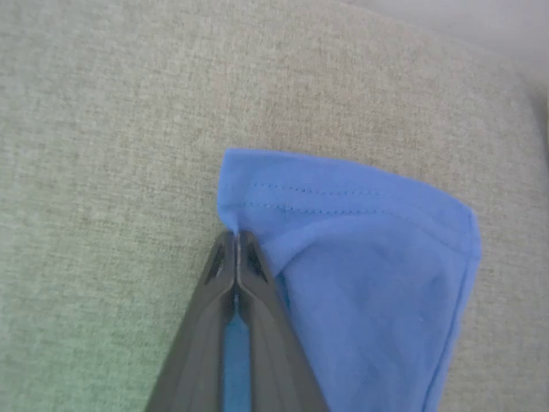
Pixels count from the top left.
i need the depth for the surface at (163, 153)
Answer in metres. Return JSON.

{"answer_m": 0.107}

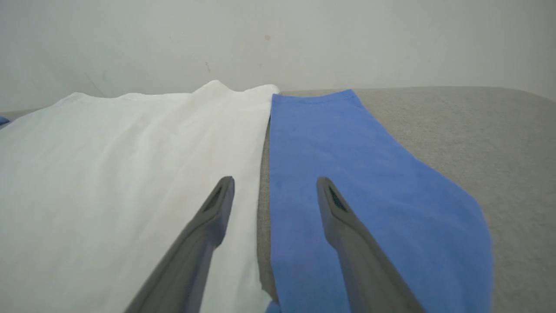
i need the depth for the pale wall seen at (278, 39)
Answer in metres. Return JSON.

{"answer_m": 0.406}

